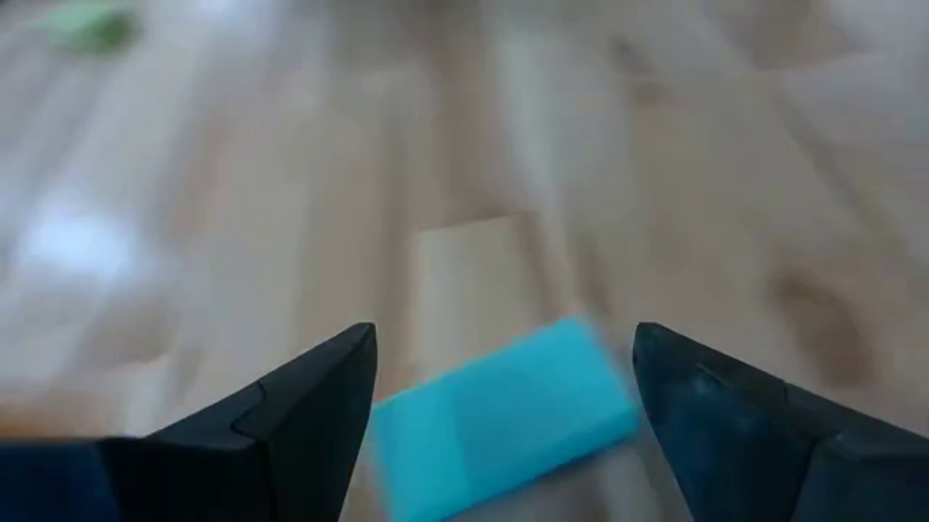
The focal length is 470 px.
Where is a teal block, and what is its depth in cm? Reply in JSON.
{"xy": [501, 422], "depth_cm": 11.1}
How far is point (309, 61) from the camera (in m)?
0.243
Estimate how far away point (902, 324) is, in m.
0.118
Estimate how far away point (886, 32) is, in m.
0.174
